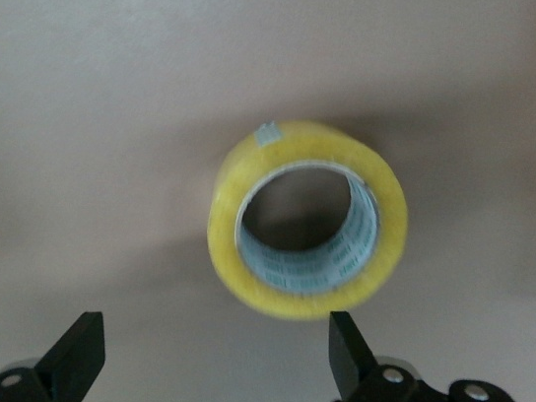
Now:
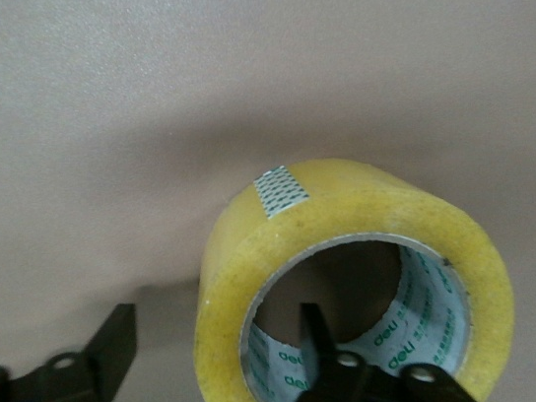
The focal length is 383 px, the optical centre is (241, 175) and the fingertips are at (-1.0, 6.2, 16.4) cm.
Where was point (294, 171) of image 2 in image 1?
[278, 124]
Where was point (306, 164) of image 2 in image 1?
[288, 121]
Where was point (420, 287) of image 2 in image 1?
[359, 210]
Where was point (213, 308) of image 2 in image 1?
[220, 200]
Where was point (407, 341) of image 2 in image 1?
[347, 245]
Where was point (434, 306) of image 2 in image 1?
[364, 221]
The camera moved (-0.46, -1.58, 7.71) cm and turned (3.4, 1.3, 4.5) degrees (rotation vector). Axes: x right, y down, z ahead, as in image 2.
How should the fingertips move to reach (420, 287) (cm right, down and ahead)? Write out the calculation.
Same point in image 1: (359, 210)
Lens distortion: small
With the camera's turn undone = (359, 210) rotated by (-3.4, -1.3, -4.5) degrees = (354, 224)
Disparity in x = 354 - 420 = -66 px
Pixels from centre = 354 - 241 = 113 px
Depth = (focal length · move right - pixels from centre · move ahead) / disparity = (383 · (-0.46) - 113 · 7.71) / (-66) = (-176.18 - 871.23) / (-66) = -1047.41 / (-66) = 15.9 cm
Right of the camera = (x - centre x) · depth / focal length = (420 - 241) · 15.9 / 383 = 7.4 cm
Down from the camera = (y - centre y) · depth / focal length = (287 - 175) · 15.9 / 383 = 4.6 cm
From the fingertips = (right, down, depth) - fingertips = (7.4, 4.6, 15.9) - (-1.0, 6.2, 16.4) = (8.4, -1.6, -0.5) cm
Would the fingertips close on that exact spot? no
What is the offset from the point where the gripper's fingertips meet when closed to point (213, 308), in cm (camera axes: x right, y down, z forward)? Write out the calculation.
Same point in image 1: (220, 200)
Lens distortion: small
With the camera's turn undone = (220, 200) rotated by (-3.4, -1.3, -4.5) degrees = (214, 225)
Disparity in y = 225 - 308 = -83 px
Pixels from centre = 225 - 175 = 50 px
Depth = (focal length · move down - pixels from centre · move ahead) / disparity = (383 · (-1.58) - 50 · 7.71) / (-83) = (-605.14 - 385.5) / (-83) = -990.64 / (-83) = 11.9 cm
Right of the camera = (x - centre x) · depth / focal length = (213 - 241) · 11.9 / 383 = -0.9 cm
Down from the camera = (y - centre y) · depth / focal length = (308 - 175) · 11.9 / 383 = 4.1 cm
From the fingertips = (right, down, depth) - fingertips = (-0.9, 4.1, 11.9) - (-1.0, 6.2, 16.4) = (0.1, -2.1, -4.5) cm
Would the fingertips close on that exact spot? no
